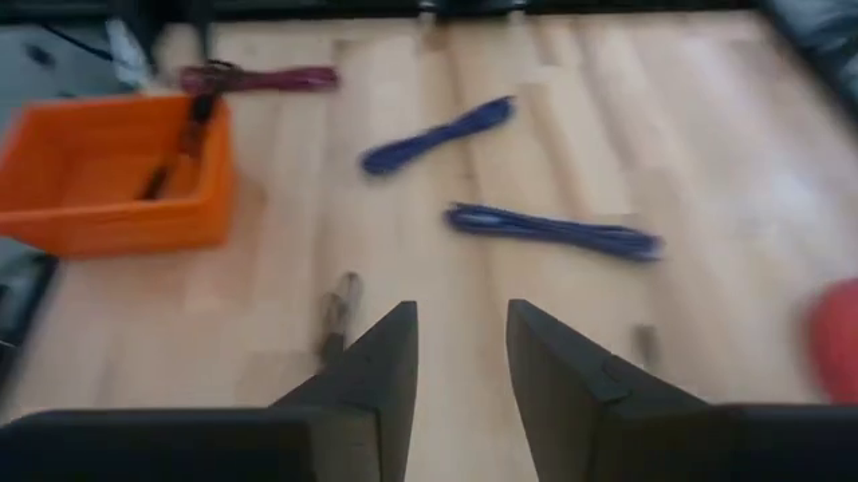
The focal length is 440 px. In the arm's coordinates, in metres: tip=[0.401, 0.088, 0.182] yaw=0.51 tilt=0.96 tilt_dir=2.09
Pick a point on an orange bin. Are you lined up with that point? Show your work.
Orange bin: pixel (87, 147)
Where the gripper would land if it went straight down: (445, 451)
Offset right in the image: about -0.294 m
Offset up in the image: about 0.223 m
Image right, in the arm's axes = (cos(yaw), sin(yaw)) = (cos(0.51), sin(0.51)) = (0.873, 0.488)
Image up, in the arm's axes = (-sin(yaw), cos(yaw)) = (-0.488, 0.873)
Move = offset right * image right + offset up * image up = -0.294 * (0.873, 0.488) + 0.223 * (-0.488, 0.873) = (-0.365, 0.051) m
New position = tip + move = (0.401, 0.088) + (-0.365, 0.051) = (0.036, 0.139) m
Distance to move = sqrt((-0.365)^2 + 0.051^2) = 0.369 m
Lined up (within 0.02 m)? 0.369 >= 0.02, so no
